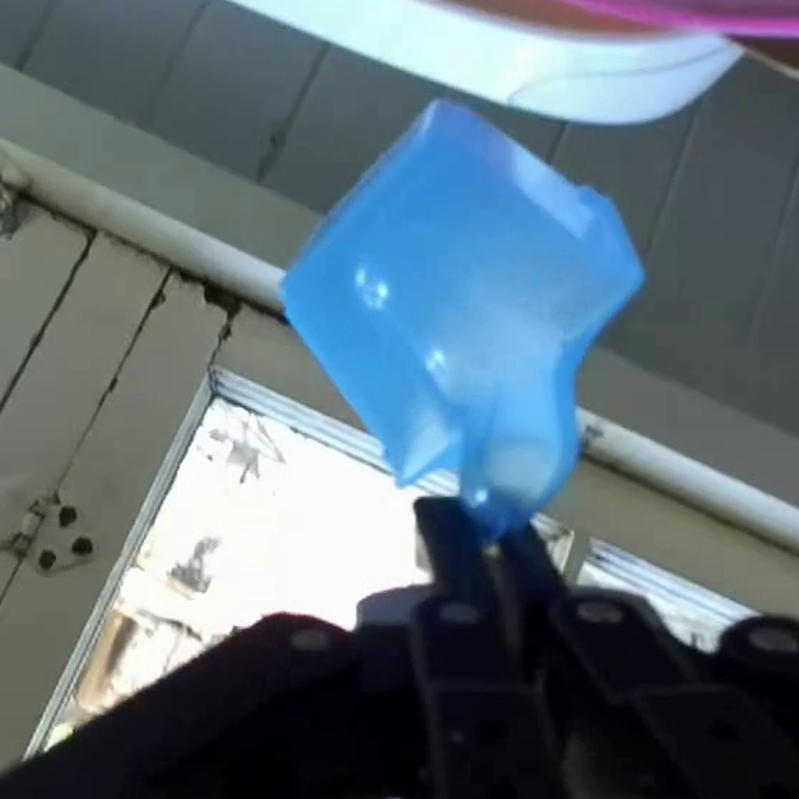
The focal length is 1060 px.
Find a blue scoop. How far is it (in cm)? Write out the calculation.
Location: (465, 275)
Edge pixels: (383, 444), (558, 174)
Size in pixels = √((558 - 383)² + (444 - 174)²) = 322 px
True size ≈ 4.7 cm
Distance = focal length × true size / size in pixels = 1060 × 4.7 / 322 = 15.5 cm
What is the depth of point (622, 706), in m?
0.105
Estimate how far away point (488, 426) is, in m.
0.152
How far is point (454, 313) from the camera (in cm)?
15.4
